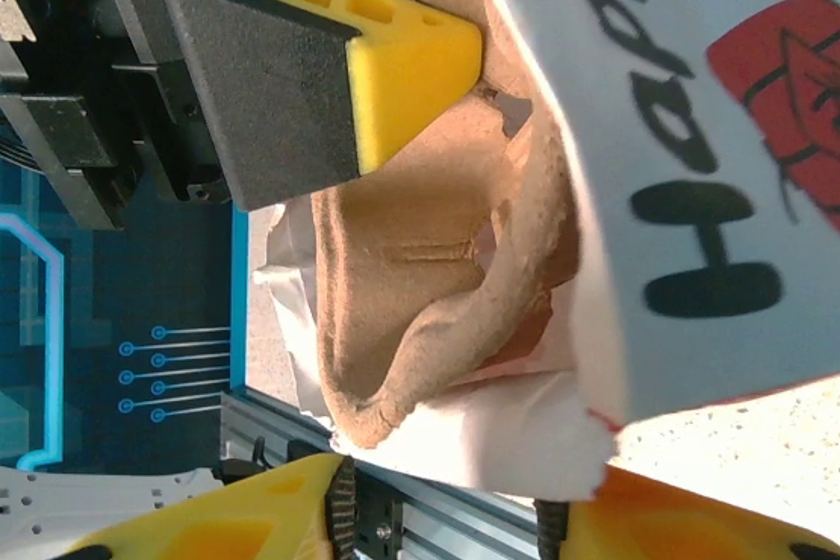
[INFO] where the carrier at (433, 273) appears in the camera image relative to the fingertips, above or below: above
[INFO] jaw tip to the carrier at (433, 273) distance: 6.5 cm
